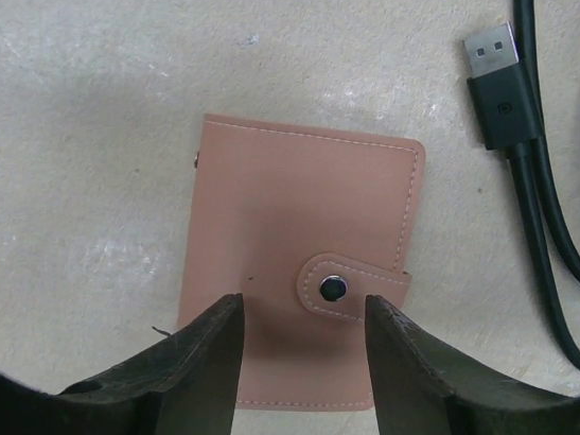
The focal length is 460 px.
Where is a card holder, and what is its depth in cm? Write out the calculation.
Position in the image: (306, 191)
Endpoints: (281, 408), (314, 128)
Apparent size = sqrt((314 - 281)^2 + (408 - 128)^2) = 282 px
Physical size ≈ 10.3 cm
Distance = focal length * physical size / apparent size = 460 * 10.3 / 282 = 16.8 cm
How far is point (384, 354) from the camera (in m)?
0.116
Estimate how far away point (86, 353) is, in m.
0.182
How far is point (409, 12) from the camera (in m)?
0.159
